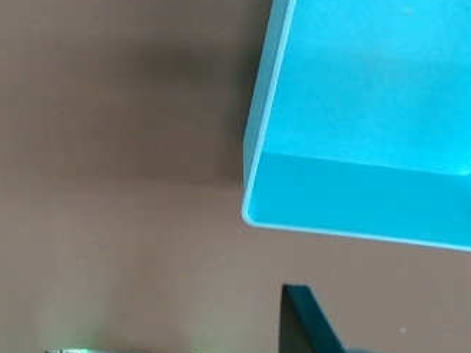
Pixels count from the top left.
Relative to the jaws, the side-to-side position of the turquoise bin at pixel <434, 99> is 10.2 inches right.
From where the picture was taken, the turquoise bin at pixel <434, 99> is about 19.3 inches away.
